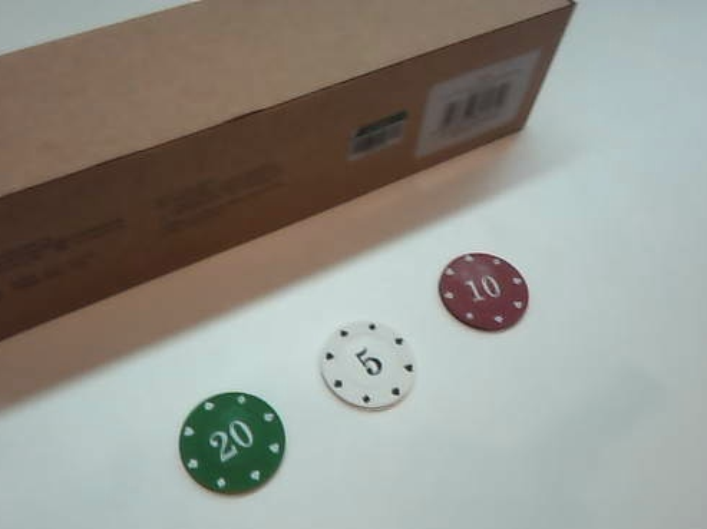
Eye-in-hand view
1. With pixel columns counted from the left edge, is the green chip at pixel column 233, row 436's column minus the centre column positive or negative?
negative
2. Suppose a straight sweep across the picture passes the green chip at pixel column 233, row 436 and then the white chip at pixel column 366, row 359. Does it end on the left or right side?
right
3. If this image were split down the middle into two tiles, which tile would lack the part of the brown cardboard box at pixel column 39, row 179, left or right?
right
